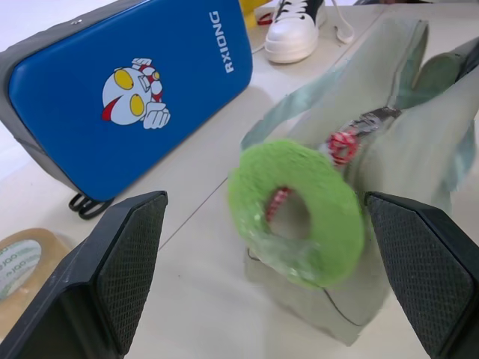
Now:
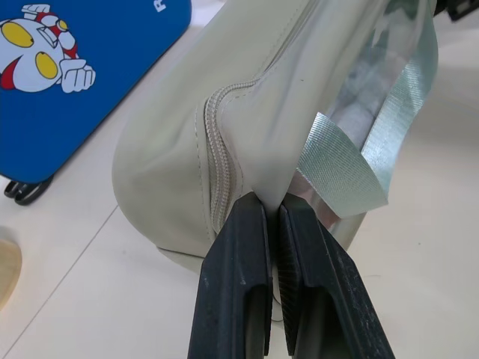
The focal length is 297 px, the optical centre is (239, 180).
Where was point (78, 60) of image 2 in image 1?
[160, 104]
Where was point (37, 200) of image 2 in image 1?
[98, 216]
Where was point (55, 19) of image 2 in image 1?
[153, 70]
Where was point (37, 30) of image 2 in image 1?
[138, 77]
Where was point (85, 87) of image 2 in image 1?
[160, 125]
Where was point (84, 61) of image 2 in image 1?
[164, 105]
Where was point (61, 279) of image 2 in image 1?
hidden
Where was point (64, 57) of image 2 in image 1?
[151, 100]
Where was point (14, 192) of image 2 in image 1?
[79, 206]
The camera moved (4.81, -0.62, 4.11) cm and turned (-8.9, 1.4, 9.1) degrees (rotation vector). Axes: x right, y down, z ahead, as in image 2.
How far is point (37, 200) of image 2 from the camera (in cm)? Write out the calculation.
Match in image 1: (98, 216)
Lens distortion: small
With the camera's turn undone = (98, 216) rotated by (8.9, -1.4, -9.1) degrees = (95, 192)
Shift in x = 95 - 37 = 58 px
Pixels from centre = 95 - 239 = -144 px
Depth = (focal length * move right - pixels from centre * move ahead) / shift = (297 * 4.81 - (-144) * 4.11) / 58 = (1428.57 - (-591.84)) / 58 = 2020.41 / 58 = 34.8 cm
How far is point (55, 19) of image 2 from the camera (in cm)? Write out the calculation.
Match in image 1: (153, 70)
Lens distortion: small
With the camera's turn undone = (153, 70) rotated by (8.9, -1.4, -9.1) degrees = (117, 30)
Shift in x = 117 - 55 = 62 px
Pixels from centre = 117 - 239 = -122 px
Depth = (focal length * move right - pixels from centre * move ahead) / shift = (297 * 4.81 - (-122) * 4.11) / 62 = (1428.57 - (-501.42)) / 62 = 1929.99 / 62 = 31.1 cm
